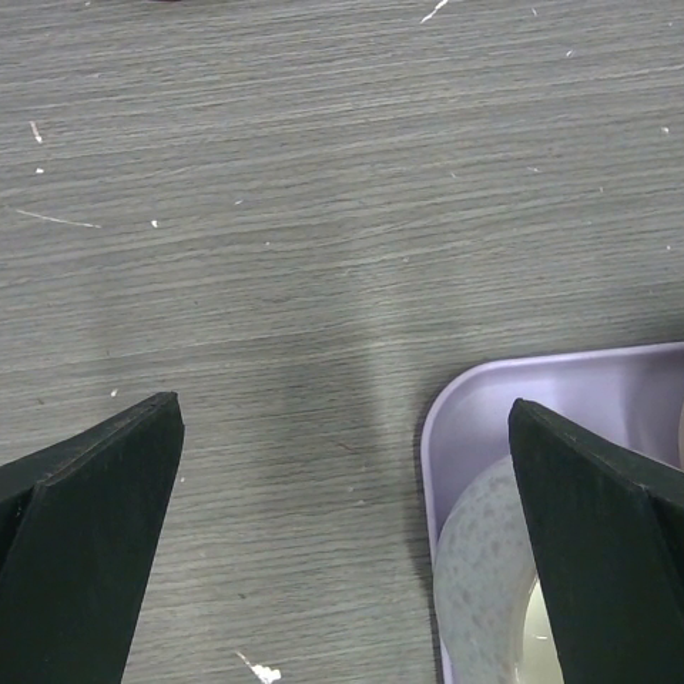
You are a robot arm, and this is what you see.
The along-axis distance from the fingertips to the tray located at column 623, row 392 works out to 46 mm.
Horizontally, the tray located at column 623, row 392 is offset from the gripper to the right.
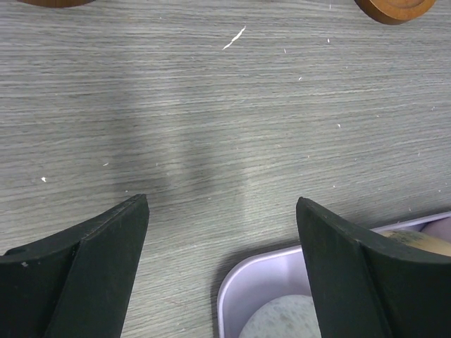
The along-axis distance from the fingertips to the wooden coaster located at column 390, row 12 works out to 169 mm.
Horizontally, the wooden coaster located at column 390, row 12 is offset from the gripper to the right.
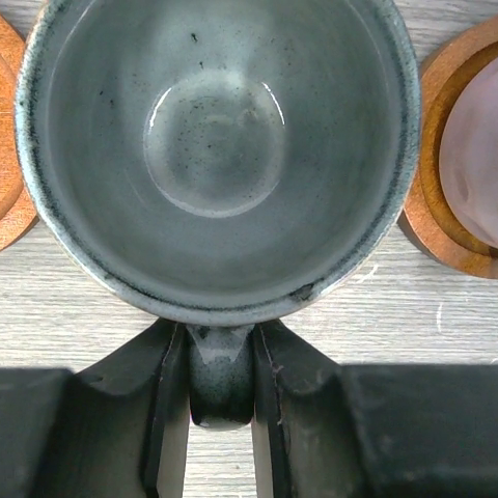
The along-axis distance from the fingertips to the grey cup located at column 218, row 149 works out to 13 mm.
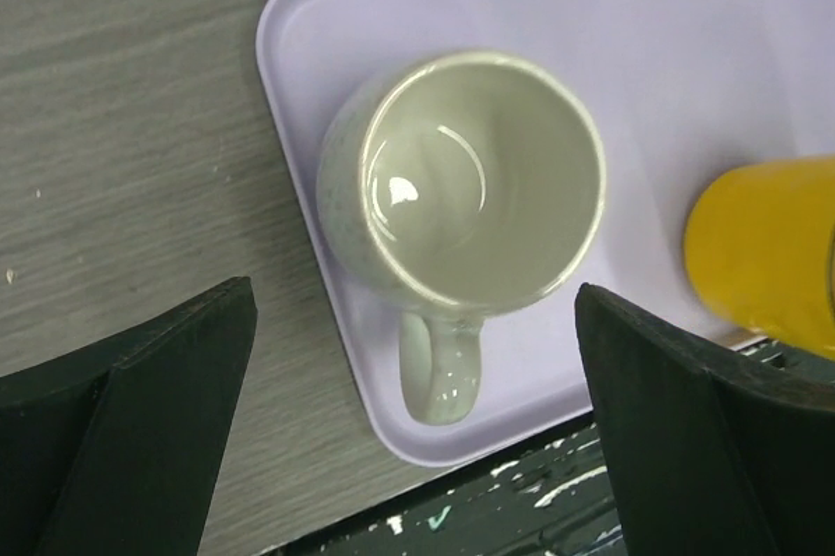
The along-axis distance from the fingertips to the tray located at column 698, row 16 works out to 174 mm.
